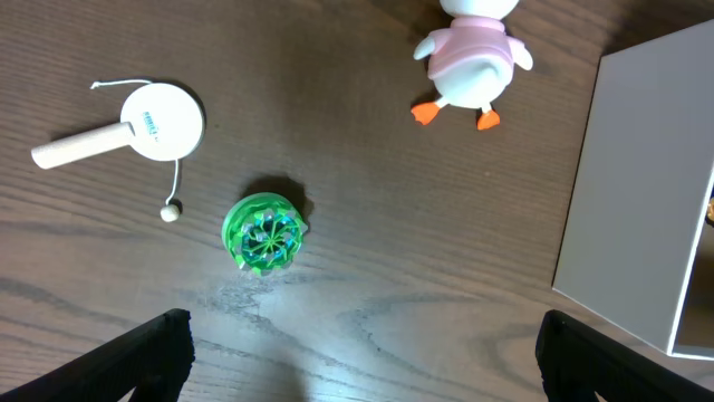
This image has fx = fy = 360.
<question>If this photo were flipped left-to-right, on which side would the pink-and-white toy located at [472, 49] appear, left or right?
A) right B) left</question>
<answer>B) left</answer>
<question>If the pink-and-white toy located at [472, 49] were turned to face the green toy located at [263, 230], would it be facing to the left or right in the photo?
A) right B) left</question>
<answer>B) left</answer>
